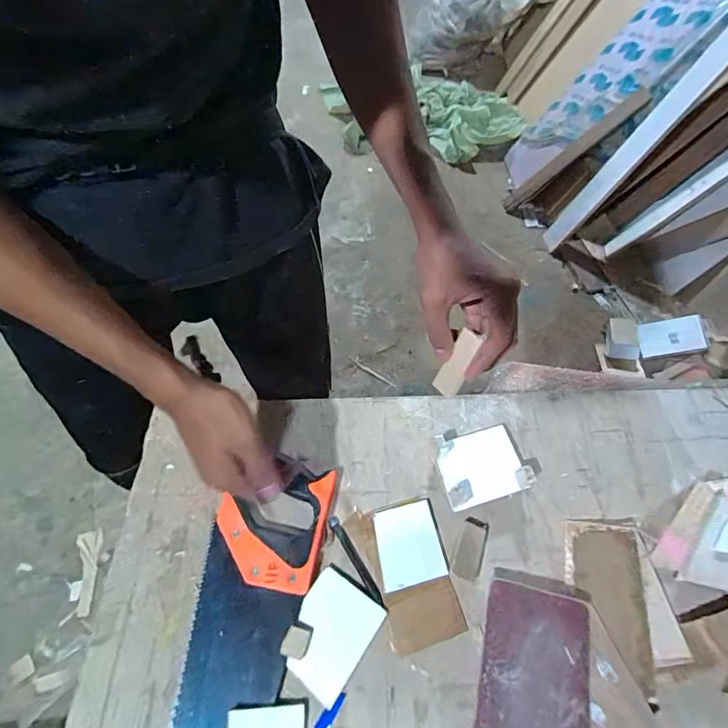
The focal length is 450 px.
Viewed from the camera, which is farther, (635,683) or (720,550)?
(720,550)

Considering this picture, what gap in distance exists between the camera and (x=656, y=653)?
40.8cm

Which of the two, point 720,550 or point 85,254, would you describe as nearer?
point 85,254

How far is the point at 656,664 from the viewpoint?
40.5 centimetres

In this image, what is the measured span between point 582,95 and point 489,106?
42.9 centimetres

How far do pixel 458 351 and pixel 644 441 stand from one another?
0.29 m

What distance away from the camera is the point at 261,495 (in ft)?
1.35

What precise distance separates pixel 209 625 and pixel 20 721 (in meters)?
0.86

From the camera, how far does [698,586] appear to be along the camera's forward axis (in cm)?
44.2

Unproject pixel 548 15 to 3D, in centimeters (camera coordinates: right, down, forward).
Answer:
(76.9, -145.1, 174.8)

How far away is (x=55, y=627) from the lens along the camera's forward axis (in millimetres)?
1081

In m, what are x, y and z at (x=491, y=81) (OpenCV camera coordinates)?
(0.723, -1.600, 2.414)

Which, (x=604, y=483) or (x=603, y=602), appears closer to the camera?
(x=603, y=602)

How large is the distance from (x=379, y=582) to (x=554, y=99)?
1.83m

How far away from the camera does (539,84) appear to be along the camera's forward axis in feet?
5.64

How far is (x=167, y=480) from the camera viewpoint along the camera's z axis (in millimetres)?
533

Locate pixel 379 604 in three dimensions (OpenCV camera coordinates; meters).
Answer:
(0.018, 0.232, 0.458)

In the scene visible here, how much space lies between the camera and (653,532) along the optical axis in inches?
18.82

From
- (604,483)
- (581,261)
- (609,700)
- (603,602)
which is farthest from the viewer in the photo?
(581,261)

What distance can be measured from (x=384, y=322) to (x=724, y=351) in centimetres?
100.9

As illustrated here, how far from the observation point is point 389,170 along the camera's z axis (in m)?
0.40

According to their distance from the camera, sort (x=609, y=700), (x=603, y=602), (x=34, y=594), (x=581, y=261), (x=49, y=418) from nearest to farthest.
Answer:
(x=609, y=700)
(x=603, y=602)
(x=34, y=594)
(x=49, y=418)
(x=581, y=261)

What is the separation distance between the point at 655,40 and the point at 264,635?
1.80 m
